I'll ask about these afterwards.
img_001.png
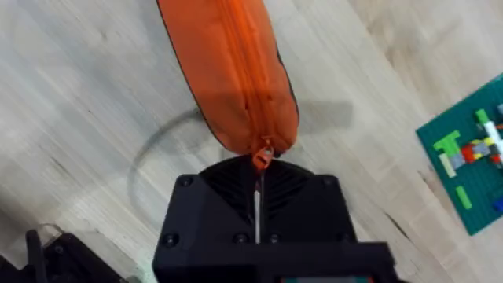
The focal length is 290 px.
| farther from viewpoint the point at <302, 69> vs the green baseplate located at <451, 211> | the green baseplate located at <451, 211> |
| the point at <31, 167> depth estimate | 30 centimetres |
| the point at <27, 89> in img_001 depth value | 28 centimetres |
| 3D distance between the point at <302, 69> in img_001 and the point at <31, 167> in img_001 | 30 centimetres |
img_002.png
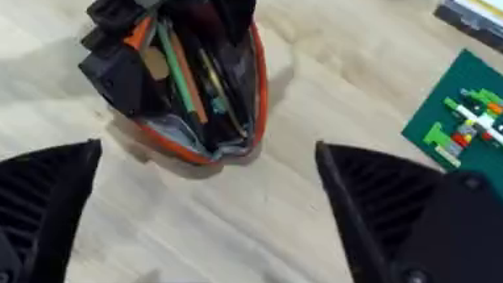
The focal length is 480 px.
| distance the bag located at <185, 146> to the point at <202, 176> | 5 centimetres |
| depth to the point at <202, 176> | 52 centimetres |
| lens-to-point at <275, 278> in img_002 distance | 50 centimetres |
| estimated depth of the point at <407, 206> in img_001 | 35 centimetres |
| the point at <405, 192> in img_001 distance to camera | 35 centimetres |
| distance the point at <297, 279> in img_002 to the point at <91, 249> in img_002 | 21 centimetres |
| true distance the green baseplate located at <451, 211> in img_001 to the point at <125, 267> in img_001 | 39 centimetres |
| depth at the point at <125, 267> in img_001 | 32 centimetres |
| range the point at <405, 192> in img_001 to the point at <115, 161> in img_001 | 33 centimetres |
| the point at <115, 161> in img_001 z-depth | 30 centimetres |
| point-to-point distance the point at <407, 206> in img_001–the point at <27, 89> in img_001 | 43 centimetres |
